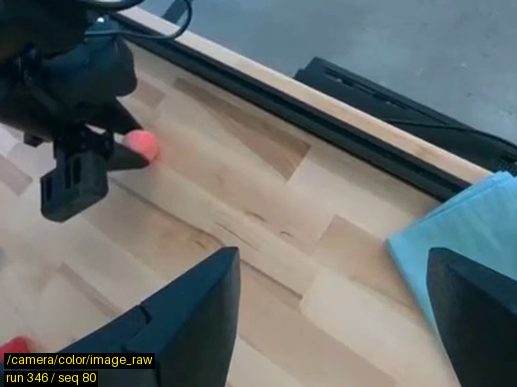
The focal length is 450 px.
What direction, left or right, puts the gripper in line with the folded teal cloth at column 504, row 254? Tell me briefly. Hmm, right.
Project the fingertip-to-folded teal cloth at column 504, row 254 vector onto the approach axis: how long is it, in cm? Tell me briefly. Around 20 centimetres forward.
